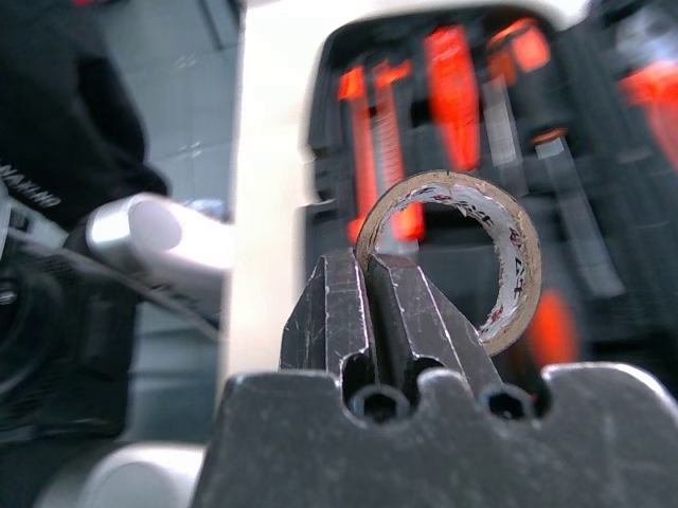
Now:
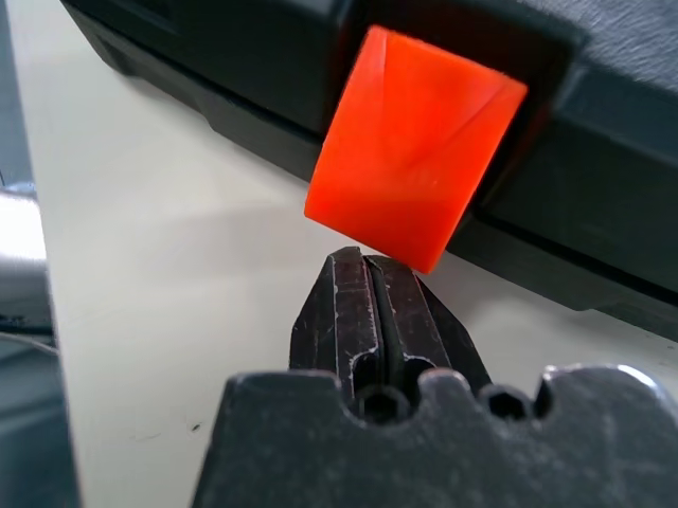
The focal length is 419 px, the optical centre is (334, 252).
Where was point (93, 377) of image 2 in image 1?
[245, 334]
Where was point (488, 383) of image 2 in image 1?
on the gripper
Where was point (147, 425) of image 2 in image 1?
[265, 365]
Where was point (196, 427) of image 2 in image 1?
hidden
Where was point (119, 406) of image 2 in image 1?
[254, 352]
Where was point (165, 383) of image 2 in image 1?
[279, 346]
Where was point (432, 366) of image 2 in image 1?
on the gripper
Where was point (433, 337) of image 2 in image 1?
on the gripper
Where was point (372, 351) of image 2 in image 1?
on the gripper
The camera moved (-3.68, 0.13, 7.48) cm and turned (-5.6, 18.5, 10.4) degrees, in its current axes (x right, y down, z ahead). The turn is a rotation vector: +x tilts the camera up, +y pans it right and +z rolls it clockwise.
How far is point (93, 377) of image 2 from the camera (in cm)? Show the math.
Same point in image 1: (245, 334)
Lens distortion: small
Without the rotation = (245, 334) rotated by (5.6, -18.5, -10.4) degrees = (107, 329)
Shift in y = 329 - 377 = -48 px
Pixels from centre = 329 - 252 = 77 px
Depth = (focal length · move down - pixels from centre · move ahead) / shift = (419 · 0.13 - 77 · 7.48) / (-48) = (54.47 - 575.96) / (-48) = -521.49 / (-48) = 10.9 cm
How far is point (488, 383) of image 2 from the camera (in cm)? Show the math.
Same point in image 1: it moves with the camera, so can't triangulate
Depth ≈ 5.9 cm
